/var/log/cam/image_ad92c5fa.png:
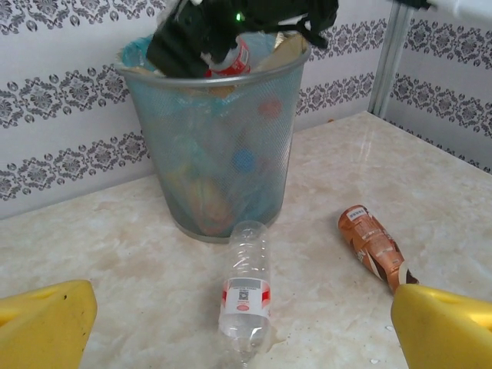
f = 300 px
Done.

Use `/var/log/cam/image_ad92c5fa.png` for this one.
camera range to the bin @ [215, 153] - 36.8 centimeters
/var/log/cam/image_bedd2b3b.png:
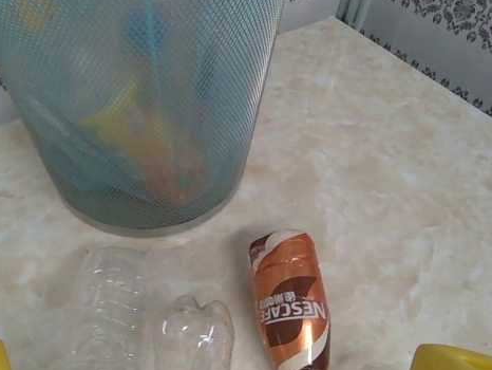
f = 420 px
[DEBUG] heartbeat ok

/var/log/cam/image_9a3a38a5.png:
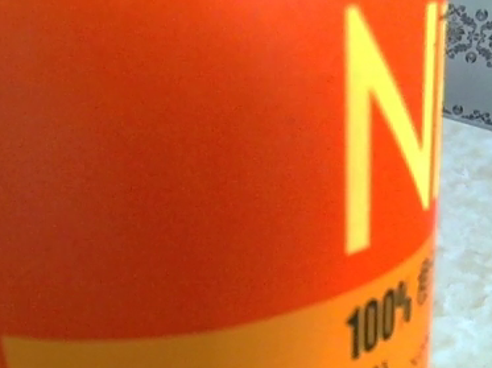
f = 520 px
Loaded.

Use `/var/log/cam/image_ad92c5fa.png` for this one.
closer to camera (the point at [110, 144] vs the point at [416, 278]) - the point at [416, 278]
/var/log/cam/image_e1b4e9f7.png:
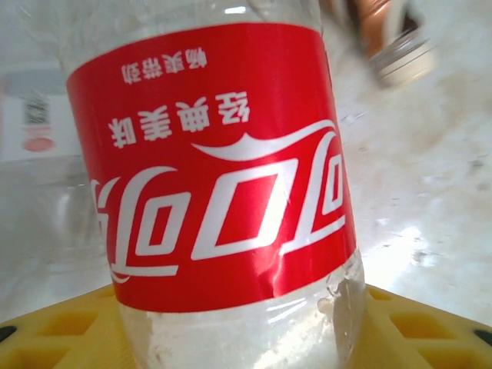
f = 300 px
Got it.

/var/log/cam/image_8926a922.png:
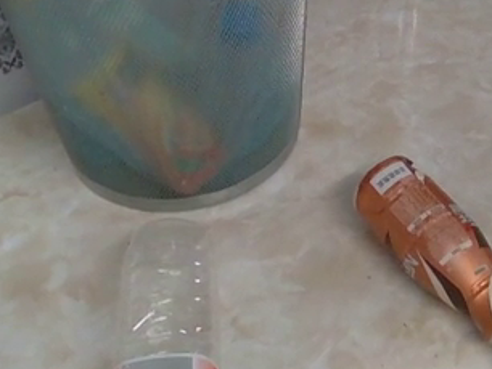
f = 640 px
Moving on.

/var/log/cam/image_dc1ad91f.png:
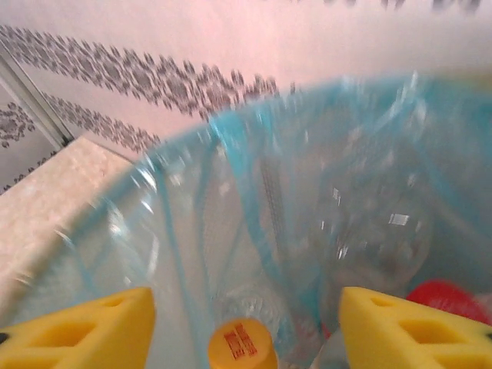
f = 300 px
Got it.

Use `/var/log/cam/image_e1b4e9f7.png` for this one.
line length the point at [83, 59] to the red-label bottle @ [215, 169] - 3.7 centimeters
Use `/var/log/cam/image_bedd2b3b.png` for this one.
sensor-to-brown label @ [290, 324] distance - 30.6 centimeters
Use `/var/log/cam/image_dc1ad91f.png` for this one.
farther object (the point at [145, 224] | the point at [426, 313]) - the point at [145, 224]
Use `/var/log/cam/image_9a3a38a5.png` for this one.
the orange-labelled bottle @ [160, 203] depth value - 4.2 centimeters
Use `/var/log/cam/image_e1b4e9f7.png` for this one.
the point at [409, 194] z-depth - 21.9 centimeters
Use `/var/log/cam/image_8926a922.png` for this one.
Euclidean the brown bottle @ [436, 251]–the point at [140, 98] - 22.0 centimeters
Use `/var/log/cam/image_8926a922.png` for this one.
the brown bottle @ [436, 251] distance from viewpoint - 41.0 centimeters
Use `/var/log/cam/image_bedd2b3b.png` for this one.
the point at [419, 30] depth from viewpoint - 70.2 centimeters
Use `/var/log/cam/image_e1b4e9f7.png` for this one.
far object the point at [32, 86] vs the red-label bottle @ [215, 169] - the point at [32, 86]
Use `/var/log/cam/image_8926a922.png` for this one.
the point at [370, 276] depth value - 45.9 centimeters
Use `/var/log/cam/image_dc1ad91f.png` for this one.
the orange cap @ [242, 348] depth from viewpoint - 13.3 centimeters
